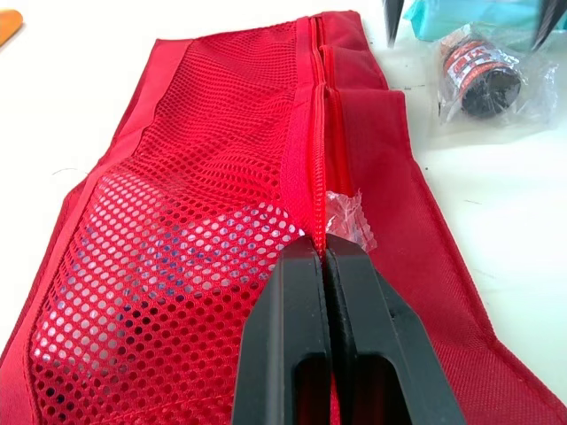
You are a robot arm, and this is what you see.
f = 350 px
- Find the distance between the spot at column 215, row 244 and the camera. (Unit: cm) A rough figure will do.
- 12 cm, roughly.
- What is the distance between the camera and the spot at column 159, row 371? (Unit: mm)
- 102 mm or so.
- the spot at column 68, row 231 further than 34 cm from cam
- no
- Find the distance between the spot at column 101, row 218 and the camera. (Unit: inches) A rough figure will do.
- I'd say 6 in.
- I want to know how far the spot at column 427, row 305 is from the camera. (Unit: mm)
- That's 122 mm.
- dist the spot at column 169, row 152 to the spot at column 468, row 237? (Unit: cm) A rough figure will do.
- It comes to 14 cm.
